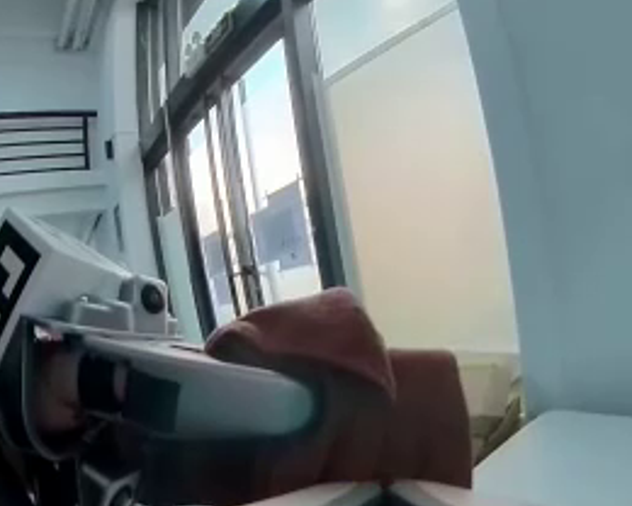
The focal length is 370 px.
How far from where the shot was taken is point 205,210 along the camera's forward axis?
8.243 ft

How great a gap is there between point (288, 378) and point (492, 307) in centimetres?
107.4

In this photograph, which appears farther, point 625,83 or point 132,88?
point 132,88

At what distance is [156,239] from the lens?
335.2 cm

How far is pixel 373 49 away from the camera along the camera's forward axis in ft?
4.460

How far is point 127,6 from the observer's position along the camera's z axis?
3349 mm

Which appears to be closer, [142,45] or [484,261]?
[484,261]

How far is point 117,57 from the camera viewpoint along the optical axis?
10.791 feet

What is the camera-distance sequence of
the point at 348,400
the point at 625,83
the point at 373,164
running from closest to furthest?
the point at 348,400
the point at 625,83
the point at 373,164

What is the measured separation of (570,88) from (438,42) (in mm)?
651

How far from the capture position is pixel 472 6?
737 mm

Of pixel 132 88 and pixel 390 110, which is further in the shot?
pixel 132 88

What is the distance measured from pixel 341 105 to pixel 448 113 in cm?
52.9

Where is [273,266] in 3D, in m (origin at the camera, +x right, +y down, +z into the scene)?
(-0.226, 0.069, 1.957)

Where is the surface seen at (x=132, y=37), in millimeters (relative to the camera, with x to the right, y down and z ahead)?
(-1864, -2159, 3376)

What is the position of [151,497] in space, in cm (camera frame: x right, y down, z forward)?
(-7.6, 10.4, 13.6)

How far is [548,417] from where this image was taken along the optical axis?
0.592 m

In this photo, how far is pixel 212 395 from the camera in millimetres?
124

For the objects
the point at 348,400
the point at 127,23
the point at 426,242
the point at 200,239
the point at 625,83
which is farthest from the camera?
the point at 127,23

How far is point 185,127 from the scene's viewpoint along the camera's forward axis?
260.7 centimetres

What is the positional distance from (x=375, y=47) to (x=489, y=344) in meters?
1.178

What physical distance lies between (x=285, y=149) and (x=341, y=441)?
177.2 centimetres

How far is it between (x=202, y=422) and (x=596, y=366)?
79.1 centimetres
